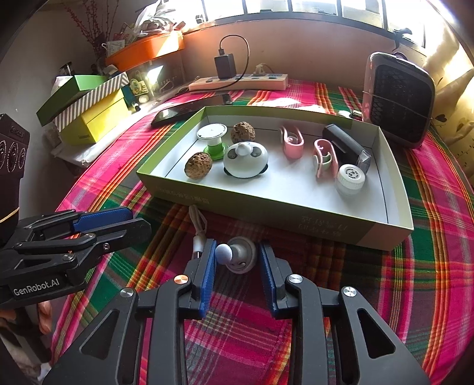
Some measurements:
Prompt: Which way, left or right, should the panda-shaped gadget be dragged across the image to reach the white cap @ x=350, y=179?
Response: Right

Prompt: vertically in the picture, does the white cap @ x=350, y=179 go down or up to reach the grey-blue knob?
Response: Down

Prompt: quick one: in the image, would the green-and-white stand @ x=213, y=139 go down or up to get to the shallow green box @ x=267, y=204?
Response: Down

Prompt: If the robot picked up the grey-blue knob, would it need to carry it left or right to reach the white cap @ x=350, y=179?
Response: Right

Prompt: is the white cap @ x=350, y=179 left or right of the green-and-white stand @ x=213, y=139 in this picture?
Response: Right

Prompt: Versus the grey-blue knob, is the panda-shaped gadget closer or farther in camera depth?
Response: Farther

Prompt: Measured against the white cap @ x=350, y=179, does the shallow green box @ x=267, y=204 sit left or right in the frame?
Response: Left

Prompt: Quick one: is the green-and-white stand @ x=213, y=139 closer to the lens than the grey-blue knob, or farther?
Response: Farther

